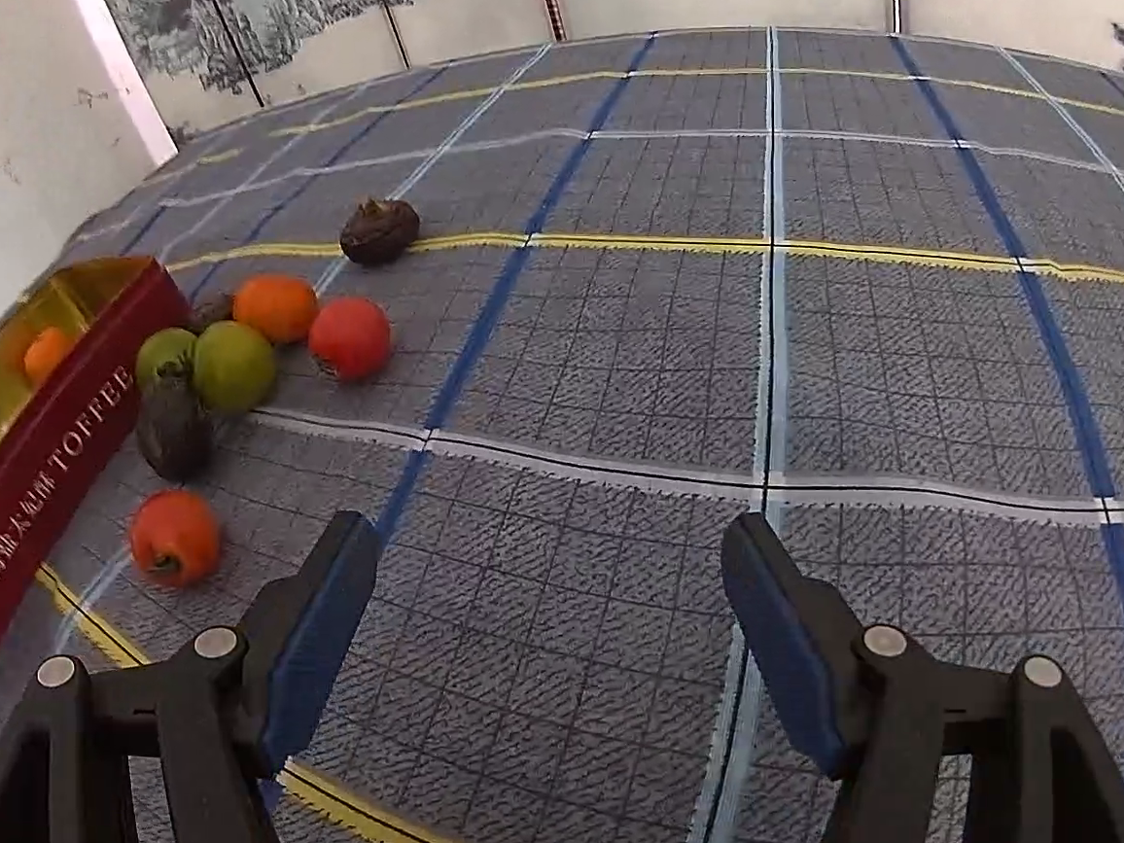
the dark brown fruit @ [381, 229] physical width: 3.9 centimeters.
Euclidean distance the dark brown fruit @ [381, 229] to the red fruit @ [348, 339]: 8.2 centimeters.
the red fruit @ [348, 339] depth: 20.6 centimeters.
